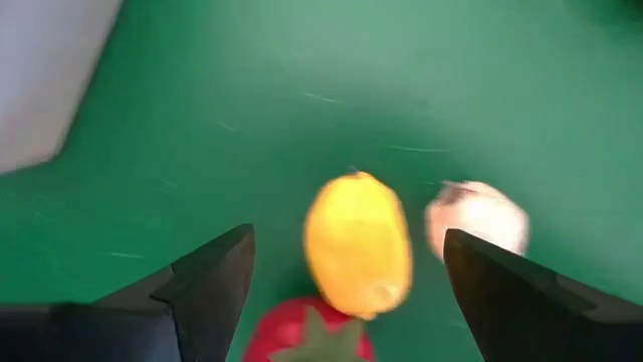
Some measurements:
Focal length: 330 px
Query: From the hand camera, give the strawberry at pixel [305, 337]'s vertical offset from the gripper centerline.
[1] 0.060 meters down [2] 0.060 meters up
Result: [1]
Query: the move, not forward, that aims the claw at the lemon at pixel [359, 244]?
Result: 0.005 meters to the right and 0.017 meters down
